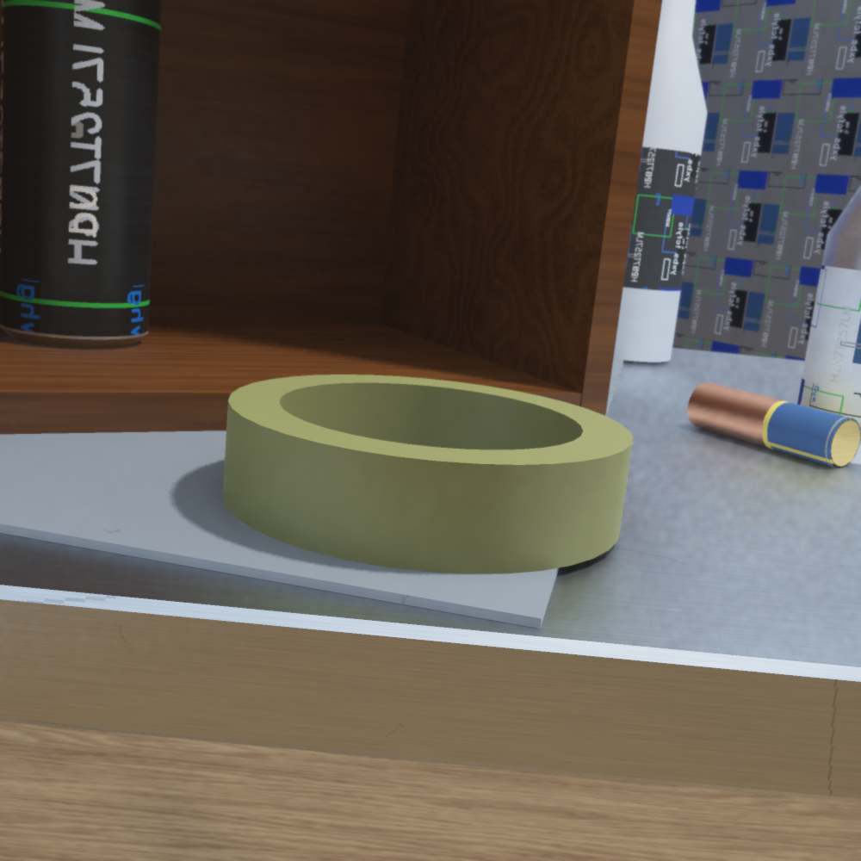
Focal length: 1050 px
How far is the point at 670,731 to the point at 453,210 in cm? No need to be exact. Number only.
31

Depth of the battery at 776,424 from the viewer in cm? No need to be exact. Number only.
38

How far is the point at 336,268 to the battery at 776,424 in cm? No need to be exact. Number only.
23

